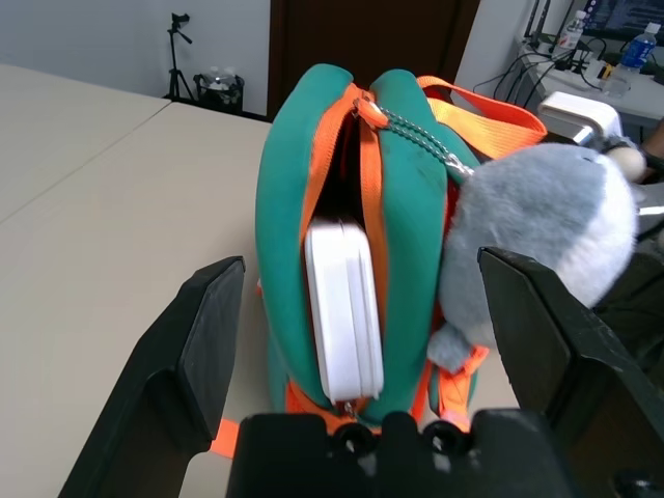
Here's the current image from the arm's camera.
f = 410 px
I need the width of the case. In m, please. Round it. About 0.03 m.
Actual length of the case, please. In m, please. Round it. Best guess, 0.08 m.
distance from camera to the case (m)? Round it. Estimated at 0.18 m.
